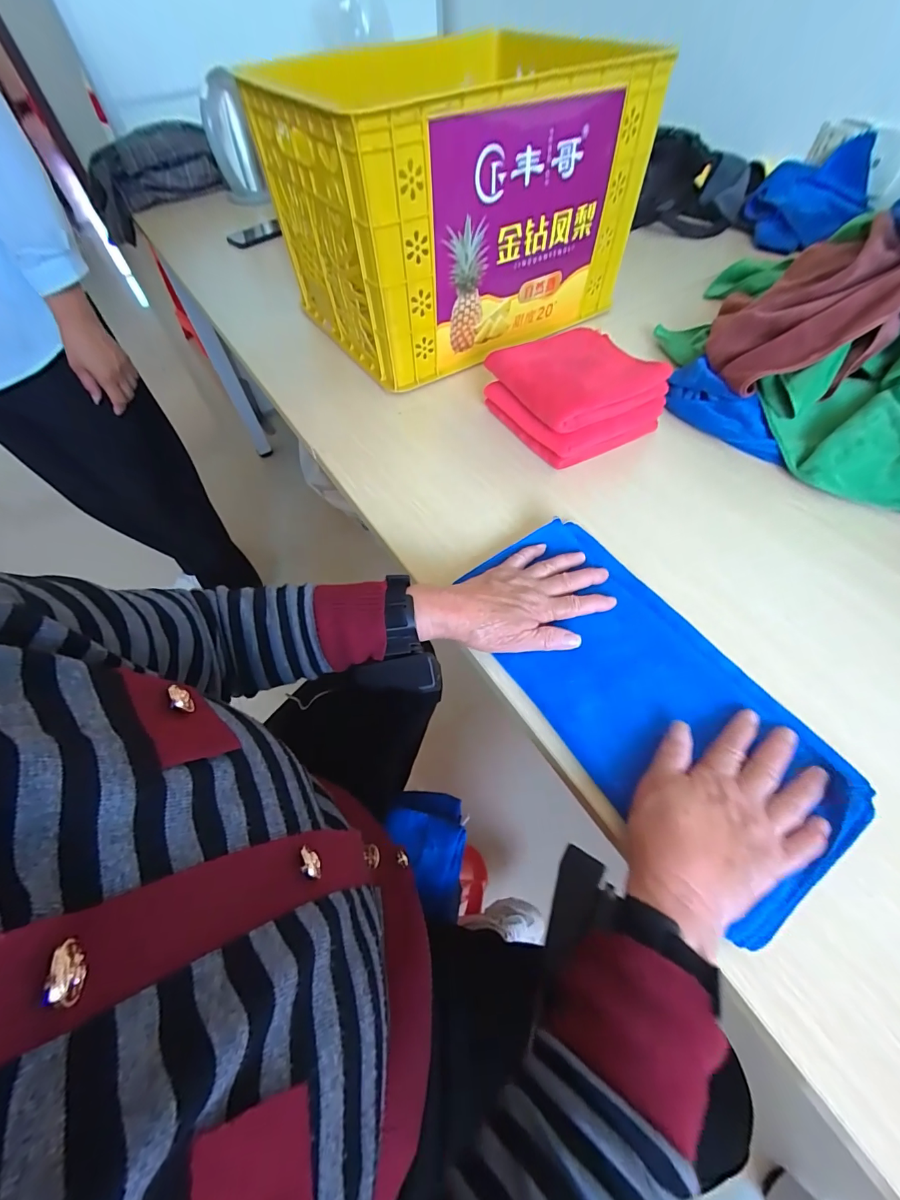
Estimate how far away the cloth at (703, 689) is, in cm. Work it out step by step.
Endpoints: (494, 556), (819, 881)
Actual size ≈ 39.5 cm
Size in pixels = √((819 - 494)² + (881 - 556)²) = 460 px
Focal length ≈ 420 px
Distance from the camera = focal length · actual size / size in pixels = 420 · 39.5 / 460 = 36.1 cm
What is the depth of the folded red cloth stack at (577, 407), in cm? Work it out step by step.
Endpoints: (483, 391), (668, 391)
Actual size ≈ 24.1 cm
Size in pixels = 668 - 483 = 185 px
Distance from the camera = focal length · actual size / size in pixels = 420 · 24.1 / 185 = 54.7 cm
